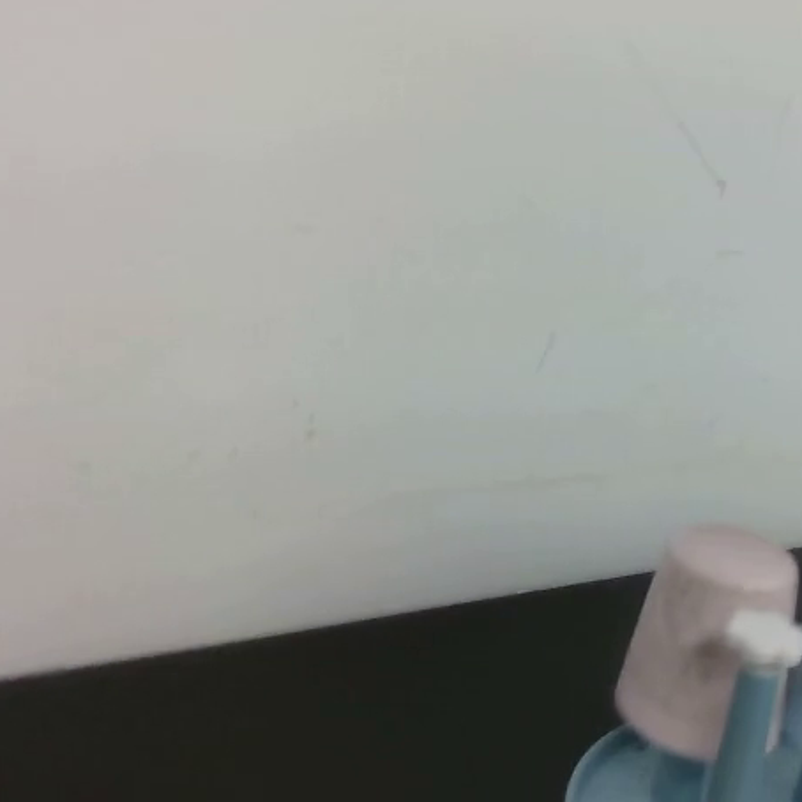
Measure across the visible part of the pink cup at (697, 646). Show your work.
Actual span ≈ 10.7 cm
Edge pixels: (650, 741), (753, 536)
Span in the image = sqrt((753 - 650)^2 + (741 - 536)^2) = 229 px
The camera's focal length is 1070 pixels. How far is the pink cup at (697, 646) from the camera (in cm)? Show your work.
Depth = focal length * actual span / span in the image = 1070 * 10.7 / 229 = 50.0 cm
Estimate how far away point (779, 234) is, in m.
0.736
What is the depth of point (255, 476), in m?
0.613
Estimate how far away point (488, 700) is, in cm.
62.5
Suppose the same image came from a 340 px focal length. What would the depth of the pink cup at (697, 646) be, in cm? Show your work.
Depth = focal length * actual span / span in the image = 340 * 10.7 / 229 = 15.9 cm
